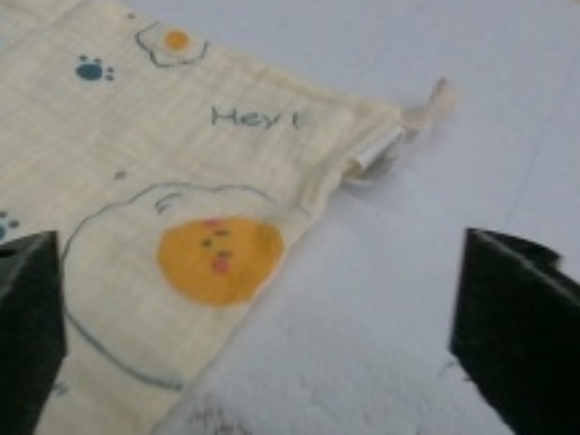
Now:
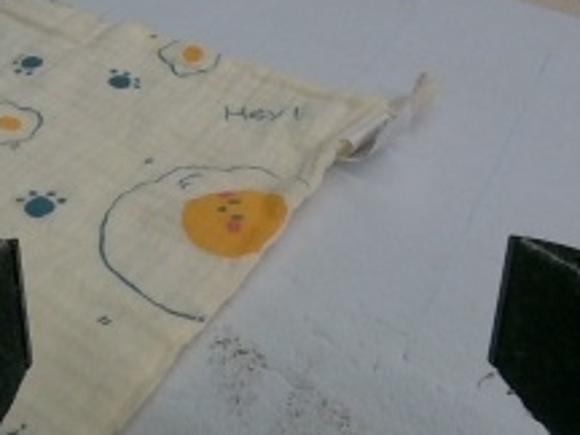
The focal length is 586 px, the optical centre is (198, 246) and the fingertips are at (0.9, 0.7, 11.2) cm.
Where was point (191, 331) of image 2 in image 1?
[166, 404]
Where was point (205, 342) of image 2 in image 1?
[182, 416]
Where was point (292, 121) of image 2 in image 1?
[291, 130]
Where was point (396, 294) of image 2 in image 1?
[408, 354]
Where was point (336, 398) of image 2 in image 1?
out of view
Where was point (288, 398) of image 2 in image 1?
out of view
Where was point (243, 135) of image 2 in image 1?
[232, 146]
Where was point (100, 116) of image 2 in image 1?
[65, 115]
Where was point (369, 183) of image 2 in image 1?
[378, 212]
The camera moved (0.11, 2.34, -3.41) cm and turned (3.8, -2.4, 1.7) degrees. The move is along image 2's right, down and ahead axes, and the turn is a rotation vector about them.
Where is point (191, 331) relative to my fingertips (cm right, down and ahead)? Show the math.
Same point in image 1: (166, 404)
Lens distortion: small
Corrected for the turn = (166, 404) rotated by (-3.8, 2.4, -1.7) degrees = (196, 447)
Shift in y = 447 - 331 = 116 px
Pixels from centre = 447 - 246 = 201 px
Depth = (focal length · move down - pixels from centre · move ahead) / shift = (586 · 2.34 - 201 · (-3.41)) / 116 = (1371.24 - (-685.41)) / 116 = 2056.65 / 116 = 17.7 cm
Right of the camera = (x - centre x) · depth / focal length = (191 - 198) · 17.7 / 586 = -0.2 cm
Down from the camera = (y - centre y) · depth / focal length = (331 - 246) · 17.7 / 586 = 2.6 cm
From the fingertips = (right, down, depth) - fingertips = (-0.2, 2.6, 17.7) - (0.9, 0.7, 11.2) = (-1.1, 1.9, 6.5) cm
If I closed now, would that point be between the fingertips? no
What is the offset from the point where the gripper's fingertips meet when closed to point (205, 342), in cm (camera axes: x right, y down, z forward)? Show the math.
Same point in image 1: (182, 416)
Lens distortion: small
Corrected for the turn = (182, 416) rotated by (-3.8, 2.4, -1.7) degrees = (212, 459)
Shift in y = 459 - 342 = 117 px
Pixels from centre = 459 - 246 = 213 px
Depth = (focal length · move down - pixels from centre · move ahead) / shift = (586 · 2.34 - 213 · (-3.41)) / 117 = (1371.24 - (-726.33)) / 117 = 2097.57 / 117 = 17.9 cm
Right of the camera = (x - centre x) · depth / focal length = (205 - 198) · 17.9 / 586 = 0.2 cm
Down from the camera = (y - centre y) · depth / focal length = (342 - 246) · 17.9 / 586 = 2.9 cm
From the fingertips = (right, down, depth) - fingertips = (0.2, 2.9, 17.9) - (0.9, 0.7, 11.2) = (-0.7, 2.2, 6.7) cm
If I closed now, would that point be between the fingertips? no
